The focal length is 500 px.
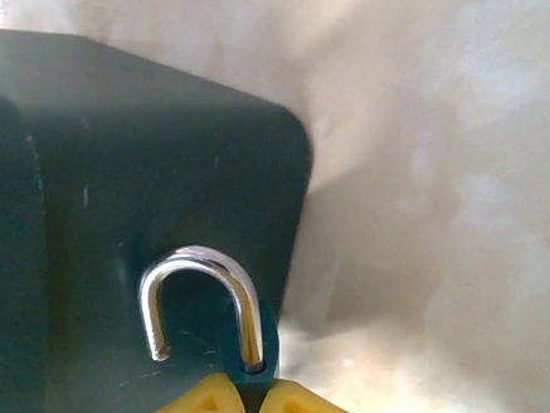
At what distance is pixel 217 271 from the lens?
0.082 m

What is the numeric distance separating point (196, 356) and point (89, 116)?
0.186ft

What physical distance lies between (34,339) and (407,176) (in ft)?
0.229

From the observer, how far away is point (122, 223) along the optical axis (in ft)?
0.250

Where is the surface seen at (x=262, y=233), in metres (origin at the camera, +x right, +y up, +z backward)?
(-0.003, -0.006, -0.104)

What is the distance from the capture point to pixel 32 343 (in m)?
0.071

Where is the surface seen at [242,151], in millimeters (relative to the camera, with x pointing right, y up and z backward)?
(-6, 10, -91)

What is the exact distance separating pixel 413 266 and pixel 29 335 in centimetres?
6.8

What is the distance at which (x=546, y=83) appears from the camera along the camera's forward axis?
77 mm

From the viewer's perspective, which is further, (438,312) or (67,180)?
(438,312)

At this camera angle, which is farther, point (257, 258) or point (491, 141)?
point (257, 258)

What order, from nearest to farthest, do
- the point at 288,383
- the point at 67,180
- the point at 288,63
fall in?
the point at 67,180 → the point at 288,383 → the point at 288,63

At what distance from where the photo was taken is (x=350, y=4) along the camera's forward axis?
9.8cm

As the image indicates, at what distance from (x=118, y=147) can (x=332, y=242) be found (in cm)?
5.4

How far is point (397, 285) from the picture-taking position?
10.0cm

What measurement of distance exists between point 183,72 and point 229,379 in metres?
0.080

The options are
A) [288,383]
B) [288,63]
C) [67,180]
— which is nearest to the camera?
[67,180]

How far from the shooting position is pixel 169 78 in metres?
0.114

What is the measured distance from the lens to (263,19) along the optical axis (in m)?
0.114

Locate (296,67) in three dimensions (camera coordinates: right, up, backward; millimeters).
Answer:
(5, 30, -109)

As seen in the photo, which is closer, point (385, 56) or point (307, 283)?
point (385, 56)

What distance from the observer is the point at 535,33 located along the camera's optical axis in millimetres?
77

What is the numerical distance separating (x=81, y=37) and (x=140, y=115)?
111 millimetres
